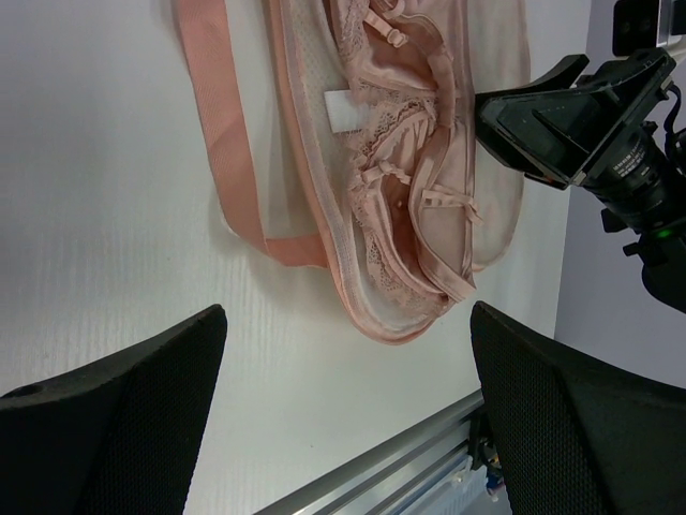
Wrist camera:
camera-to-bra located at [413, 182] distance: 265 mm
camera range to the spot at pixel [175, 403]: 107 mm
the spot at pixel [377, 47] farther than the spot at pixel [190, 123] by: 44 mm
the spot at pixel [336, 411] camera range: 297 mm
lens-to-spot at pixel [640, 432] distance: 61 mm
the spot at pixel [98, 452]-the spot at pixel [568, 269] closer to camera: The spot at pixel [98, 452]
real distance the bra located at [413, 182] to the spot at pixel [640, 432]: 217 mm
